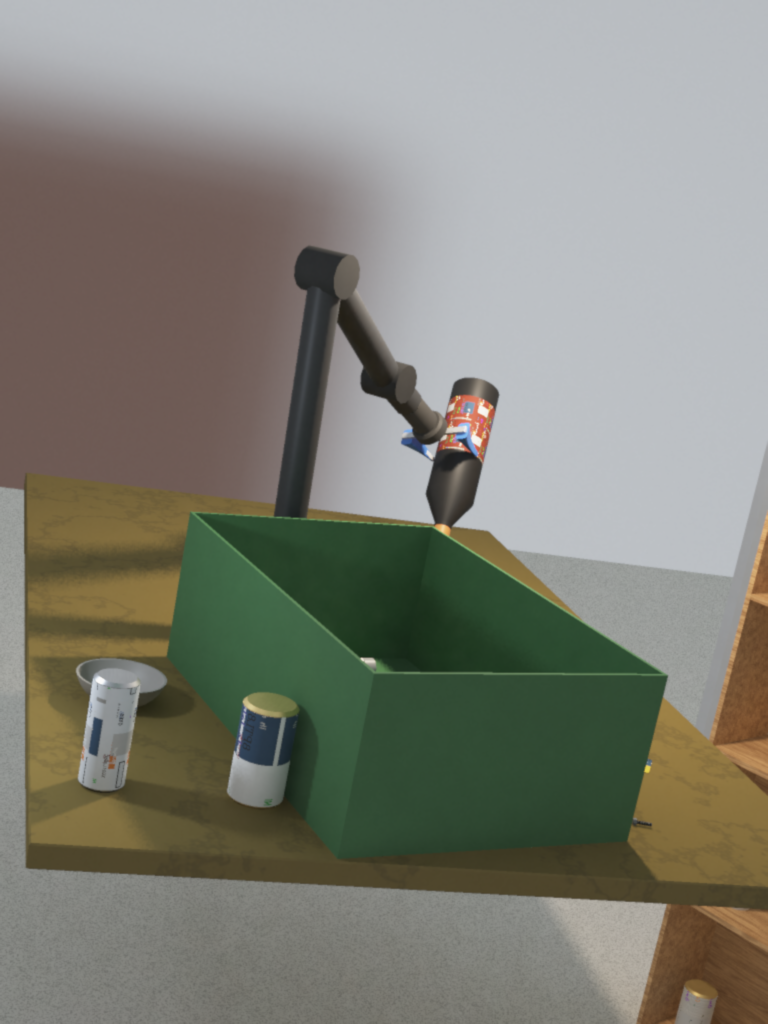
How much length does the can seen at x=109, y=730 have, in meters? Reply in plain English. The estimate for the length of the can seen at x=109, y=730 is 0.14 meters.
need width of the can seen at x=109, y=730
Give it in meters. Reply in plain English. Width-wise, the can seen at x=109, y=730 comes in at 0.05 meters.
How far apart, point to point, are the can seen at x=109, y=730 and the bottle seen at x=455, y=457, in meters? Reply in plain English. A string stretched from the can seen at x=109, y=730 to the bottle seen at x=455, y=457 would measure 1.11 meters.
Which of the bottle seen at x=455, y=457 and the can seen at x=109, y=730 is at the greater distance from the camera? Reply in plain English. Comparing the can seen at x=109, y=730 and the bottle seen at x=455, y=457, the more distant object is the bottle.
